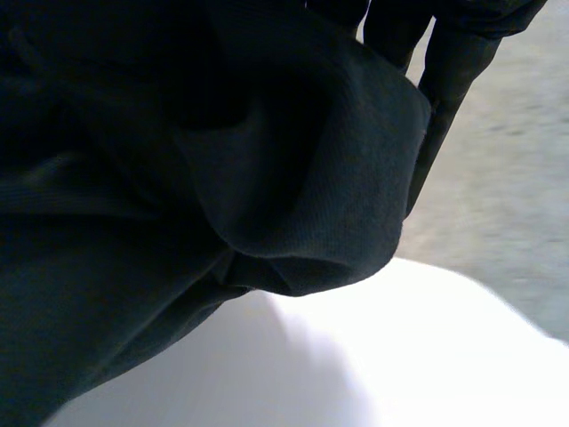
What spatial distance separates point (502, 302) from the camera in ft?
1.752

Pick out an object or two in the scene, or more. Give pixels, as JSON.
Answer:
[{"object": "garment", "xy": [177, 177]}]
